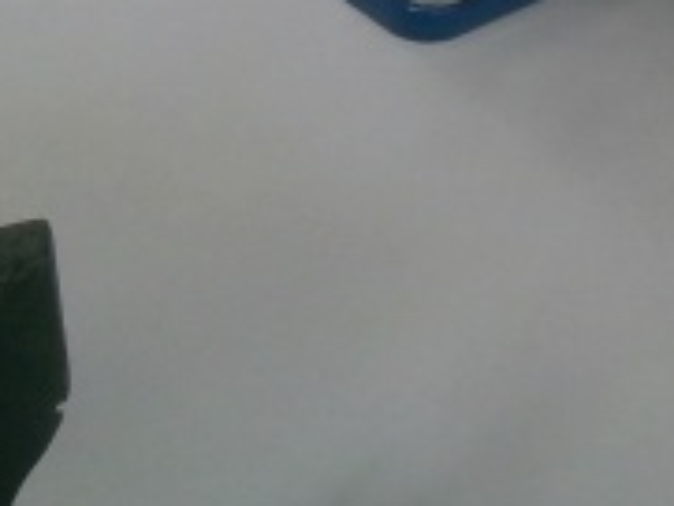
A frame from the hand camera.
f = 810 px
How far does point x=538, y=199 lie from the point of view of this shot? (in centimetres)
Close to 20.6cm.

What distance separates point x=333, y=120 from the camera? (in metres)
Somewhere near 0.226m.

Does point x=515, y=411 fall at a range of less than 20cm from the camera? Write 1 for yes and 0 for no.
1

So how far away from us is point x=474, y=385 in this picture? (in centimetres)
Roughly 16.9cm.

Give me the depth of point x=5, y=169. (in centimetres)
The camera is 21.1cm from point x=5, y=169.

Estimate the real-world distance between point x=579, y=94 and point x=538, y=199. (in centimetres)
That's roughly 4.8cm.

